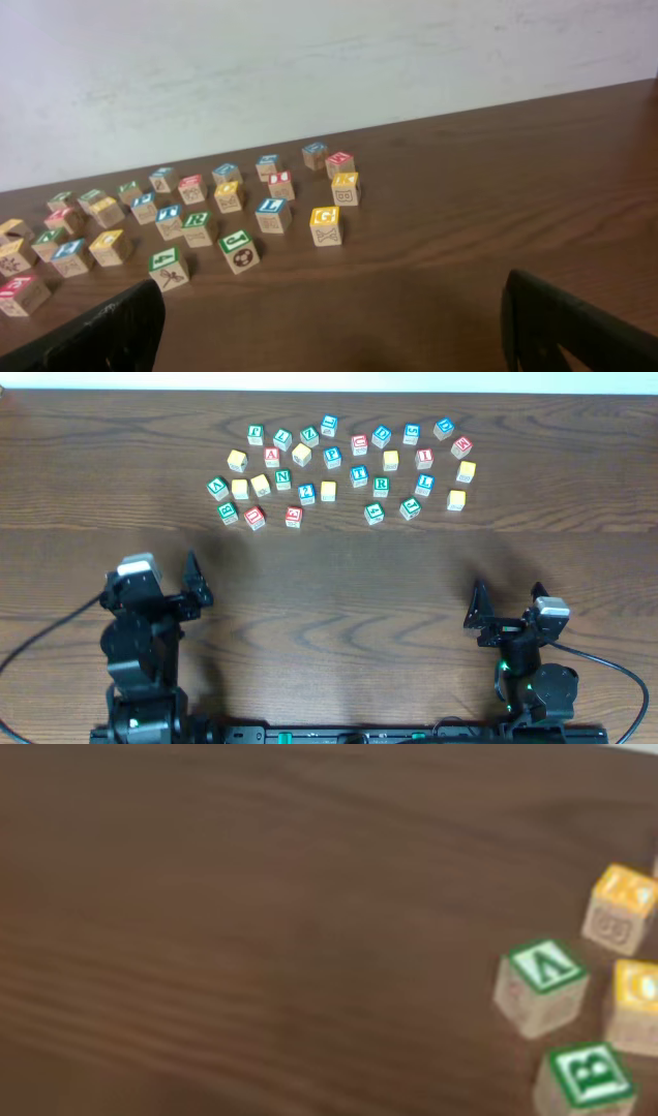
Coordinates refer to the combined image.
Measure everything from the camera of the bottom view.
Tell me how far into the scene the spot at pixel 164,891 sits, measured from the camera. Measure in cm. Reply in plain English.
It's 46 centimetres away.
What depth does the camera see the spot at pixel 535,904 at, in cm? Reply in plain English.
Estimated at 45 centimetres.
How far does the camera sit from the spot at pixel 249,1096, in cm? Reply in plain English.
Around 36 centimetres.
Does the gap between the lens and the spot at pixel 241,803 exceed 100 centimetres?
no
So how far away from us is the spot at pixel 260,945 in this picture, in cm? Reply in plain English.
Estimated at 43 centimetres.
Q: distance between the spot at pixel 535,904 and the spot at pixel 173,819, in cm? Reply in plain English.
About 22 centimetres, straight-line.
